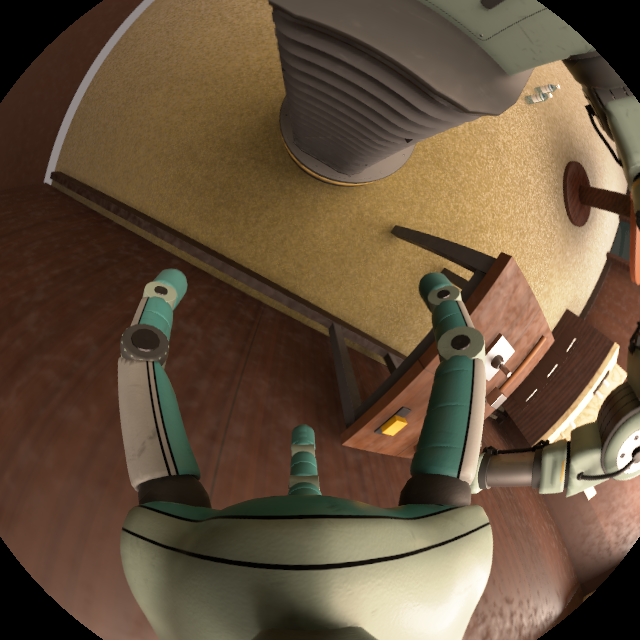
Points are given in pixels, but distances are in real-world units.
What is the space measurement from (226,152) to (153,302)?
117.8 centimetres

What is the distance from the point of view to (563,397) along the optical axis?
1174mm

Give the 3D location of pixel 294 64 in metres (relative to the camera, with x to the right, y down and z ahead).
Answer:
(-0.035, -0.354, 0.180)

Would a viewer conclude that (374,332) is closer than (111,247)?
No

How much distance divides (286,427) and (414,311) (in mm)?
1021

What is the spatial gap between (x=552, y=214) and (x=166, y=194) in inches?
102.24

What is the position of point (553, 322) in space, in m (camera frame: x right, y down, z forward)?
(2.327, 0.025, 1.485)

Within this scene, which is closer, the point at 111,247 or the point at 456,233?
the point at 111,247

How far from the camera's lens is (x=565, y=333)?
1.365 meters

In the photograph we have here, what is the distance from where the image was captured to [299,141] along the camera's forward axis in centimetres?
60.2

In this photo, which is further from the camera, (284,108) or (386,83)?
(284,108)

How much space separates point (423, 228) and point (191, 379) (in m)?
1.240

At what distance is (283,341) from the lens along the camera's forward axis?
1.039 metres

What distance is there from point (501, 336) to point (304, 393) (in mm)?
674

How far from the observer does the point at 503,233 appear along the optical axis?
109.9 cm

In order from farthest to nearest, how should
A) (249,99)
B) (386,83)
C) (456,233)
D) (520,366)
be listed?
(456,233) → (249,99) → (520,366) → (386,83)

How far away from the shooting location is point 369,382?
3.868 feet

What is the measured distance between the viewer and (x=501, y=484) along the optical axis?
184 mm

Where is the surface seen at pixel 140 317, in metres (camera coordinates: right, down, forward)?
(-0.066, -0.001, 0.068)

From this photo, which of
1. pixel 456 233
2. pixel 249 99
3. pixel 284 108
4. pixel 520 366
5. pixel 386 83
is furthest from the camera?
pixel 456 233

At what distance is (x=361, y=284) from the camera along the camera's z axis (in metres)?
1.225

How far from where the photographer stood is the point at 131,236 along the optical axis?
3.030 feet

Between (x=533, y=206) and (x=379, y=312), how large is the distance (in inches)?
55.49
